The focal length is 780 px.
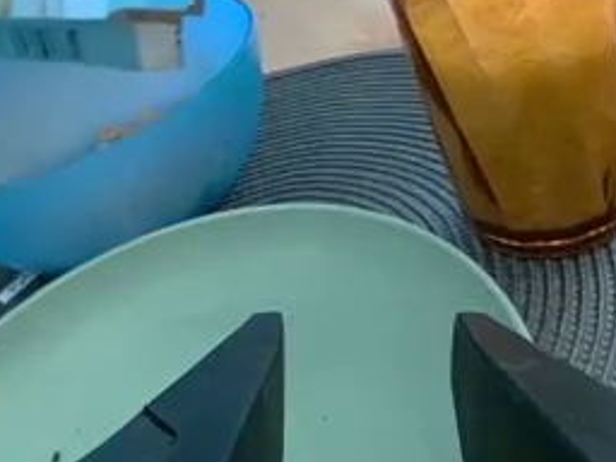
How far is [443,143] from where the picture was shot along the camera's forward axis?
0.26 metres

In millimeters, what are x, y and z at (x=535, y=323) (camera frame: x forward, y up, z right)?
(242, -29, 70)

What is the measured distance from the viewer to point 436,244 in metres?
0.22

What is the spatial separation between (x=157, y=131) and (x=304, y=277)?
0.07 meters

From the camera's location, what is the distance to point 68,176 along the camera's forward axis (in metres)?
0.27

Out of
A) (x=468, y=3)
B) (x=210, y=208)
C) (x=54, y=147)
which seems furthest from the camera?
(x=54, y=147)

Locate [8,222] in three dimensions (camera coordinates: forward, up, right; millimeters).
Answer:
(284, 3, -108)

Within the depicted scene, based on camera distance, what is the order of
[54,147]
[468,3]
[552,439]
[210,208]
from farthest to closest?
[54,147], [210,208], [468,3], [552,439]

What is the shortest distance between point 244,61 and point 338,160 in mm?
64

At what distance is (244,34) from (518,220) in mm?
154

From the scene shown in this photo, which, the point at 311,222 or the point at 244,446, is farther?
the point at 311,222

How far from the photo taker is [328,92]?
0.40 meters

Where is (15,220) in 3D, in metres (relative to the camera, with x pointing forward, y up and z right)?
(0.283, 0.004, -0.105)

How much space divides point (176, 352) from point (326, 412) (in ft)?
0.20

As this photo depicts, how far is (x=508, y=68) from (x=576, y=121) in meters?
0.03

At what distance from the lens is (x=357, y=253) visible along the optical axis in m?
0.25

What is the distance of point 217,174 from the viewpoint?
0.32 m

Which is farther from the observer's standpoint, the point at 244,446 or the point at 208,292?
the point at 208,292

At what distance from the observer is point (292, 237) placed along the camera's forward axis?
0.866ft

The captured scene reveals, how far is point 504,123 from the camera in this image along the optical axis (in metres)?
0.23

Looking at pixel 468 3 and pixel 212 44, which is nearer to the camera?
pixel 468 3

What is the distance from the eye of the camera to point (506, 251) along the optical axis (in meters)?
0.27

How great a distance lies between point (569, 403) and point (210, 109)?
0.783 feet
